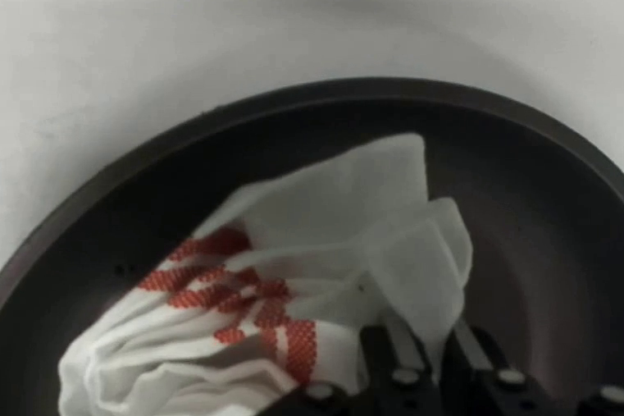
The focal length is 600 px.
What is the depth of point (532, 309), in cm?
30.1
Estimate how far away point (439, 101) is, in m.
0.205
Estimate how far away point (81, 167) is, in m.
0.236
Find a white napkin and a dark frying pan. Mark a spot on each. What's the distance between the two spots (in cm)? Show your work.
White napkin: pixel (328, 248), depth: about 16.5 cm
Dark frying pan: pixel (576, 303), depth: about 28.7 cm
Difference across the image: about 12.4 cm
Depth difference = 28.7 - 16.5 = 12.2 cm
Total distance = sqrt(difference across the image^2 + depth difference^2) = sqrt(12.4^2 + 12.2^2) = 17.4 cm
